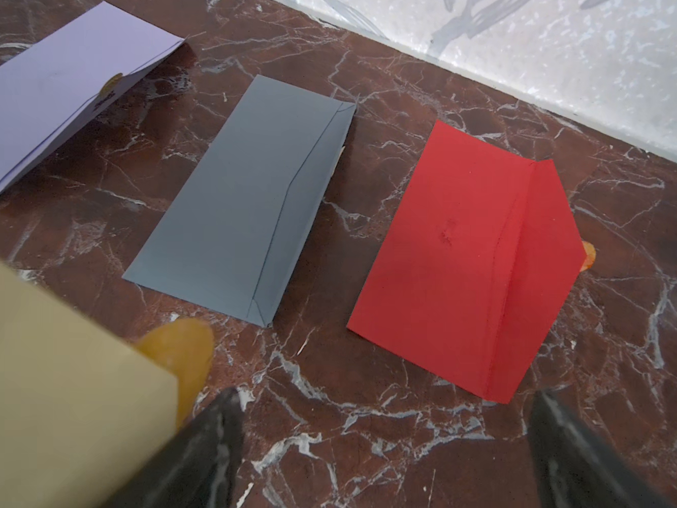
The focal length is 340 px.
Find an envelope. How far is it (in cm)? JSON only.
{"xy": [220, 252], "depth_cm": 26.8}
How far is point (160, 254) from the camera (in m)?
0.261
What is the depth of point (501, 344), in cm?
26.2
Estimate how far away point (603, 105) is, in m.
0.413
